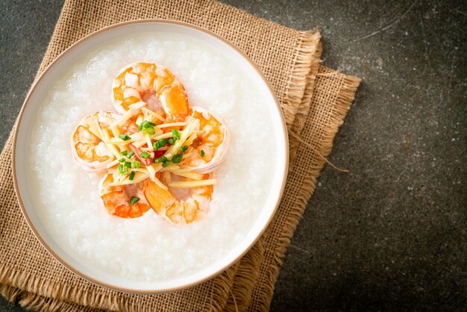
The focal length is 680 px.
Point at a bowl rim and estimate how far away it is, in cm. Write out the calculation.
Pixel: (206, 276)
Edge pixels: (69, 269), (230, 43)
Size in the image = √((230 − 69)² + (269 − 43)²) = 277 px
Real size ≈ 16.9 cm
Distance = focal length × real size ÷ size in the image = 680 × 16.9 ÷ 277 = 41.5 cm
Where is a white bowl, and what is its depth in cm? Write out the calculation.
Pixel: (34, 109)
Edge pixels: (16, 133), (285, 178)
Size in the image = √((285 − 16)² + (178 − 133)²) = 273 px
Real size ≈ 16.8 cm
Distance = focal length × real size ÷ size in the image = 680 × 16.8 ÷ 273 = 41.8 cm
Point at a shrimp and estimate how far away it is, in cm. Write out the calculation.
Pixel: (150, 91)
Edge pixels: (113, 80), (187, 103)
Size in the image = √((187 − 113)² + (103 − 80)²) = 77 px
Real size ≈ 4.7 cm
Distance = focal length × real size ÷ size in the image = 680 × 4.7 ÷ 77 = 41.5 cm
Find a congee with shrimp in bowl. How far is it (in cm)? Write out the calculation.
Pixel: (153, 156)
Edge pixels: (54, 239), (249, 75)
Size in the image = √((249 − 54)² + (239 − 75)²) = 255 px
Real size ≈ 15.8 cm
Distance = focal length × real size ÷ size in the image = 680 × 15.8 ÷ 255 = 42.1 cm
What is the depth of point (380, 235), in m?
0.50
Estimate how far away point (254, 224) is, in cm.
42.9
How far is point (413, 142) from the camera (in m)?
0.50
